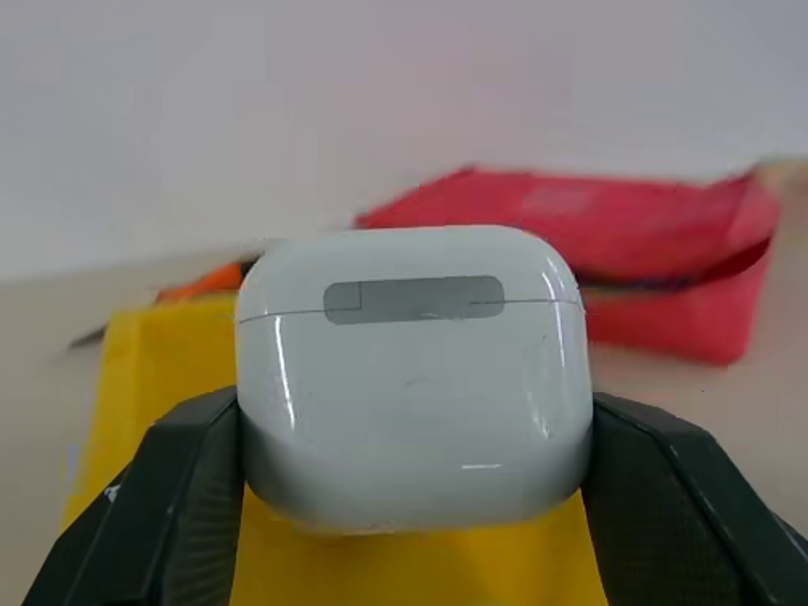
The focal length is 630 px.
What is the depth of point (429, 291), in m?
0.092
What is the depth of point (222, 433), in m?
0.085
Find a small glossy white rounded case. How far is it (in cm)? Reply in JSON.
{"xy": [412, 365], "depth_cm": 9.0}
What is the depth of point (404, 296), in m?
0.092
